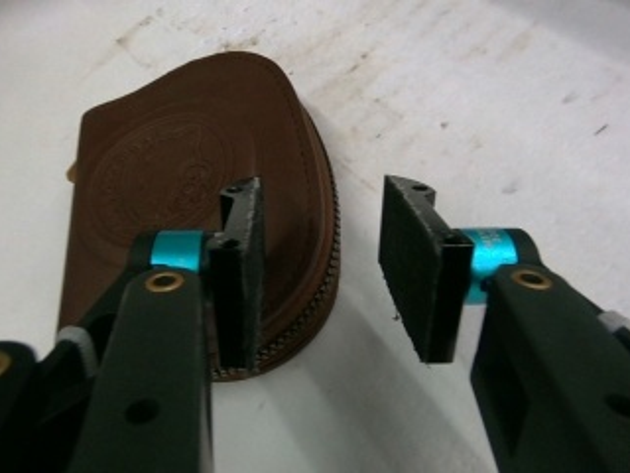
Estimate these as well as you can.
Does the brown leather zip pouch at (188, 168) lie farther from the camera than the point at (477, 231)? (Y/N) Y
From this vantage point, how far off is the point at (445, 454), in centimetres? ~10.2 centimetres
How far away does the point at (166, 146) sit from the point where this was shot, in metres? ~0.136 metres
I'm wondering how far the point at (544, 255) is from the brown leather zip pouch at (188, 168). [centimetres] ~10.4 centimetres
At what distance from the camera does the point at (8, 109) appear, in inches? ~8.7 inches
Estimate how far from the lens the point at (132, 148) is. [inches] ~5.5 inches
